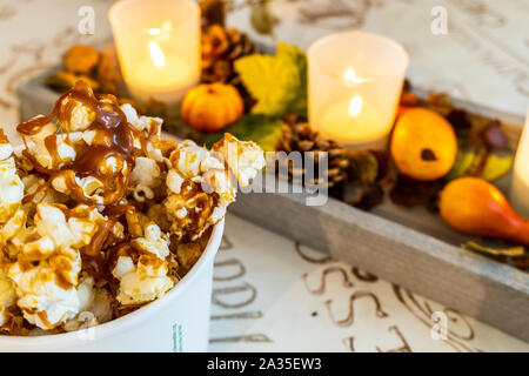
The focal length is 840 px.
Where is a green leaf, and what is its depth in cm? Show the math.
Pixel: (253, 132)
Opposite edges: (203, 140), (280, 129)
Size in the image = √((280 − 203)² + (140 − 129)²) = 78 px
True size ≈ 4.4 cm
Distance from the camera = focal length × true size / size in the image = 840 × 4.4 / 78 = 47.4 cm
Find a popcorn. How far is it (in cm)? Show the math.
Pixel: (145, 268)
Opposite edges: (131, 303), (159, 227)
Size in the image = √((159 − 131)² + (303 − 227)²) = 81 px
True size ≈ 3.1 cm
Distance from the camera = focal length × true size / size in the image = 840 × 3.1 / 81 = 32.1 cm
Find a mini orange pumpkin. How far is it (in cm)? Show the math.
Pixel: (423, 145)
Opposite edges: (412, 108), (434, 179)
Size in the image = √((434 − 412)² + (179 − 108)²) = 74 px
True size ≈ 4.1 cm
Distance from the camera = focal length × true size / size in the image = 840 × 4.1 / 74 = 46.5 cm
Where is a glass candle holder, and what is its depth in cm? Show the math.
Pixel: (355, 87)
Opposite edges: (353, 147), (356, 31)
Size in the image = √((356 − 353)² + (147 − 31)²) = 116 px
True size ≈ 6.7 cm
Distance from the camera = focal length × true size / size in the image = 840 × 6.7 / 116 = 48.5 cm
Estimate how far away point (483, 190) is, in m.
0.439
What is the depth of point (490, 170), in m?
0.475
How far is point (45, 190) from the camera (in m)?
0.326
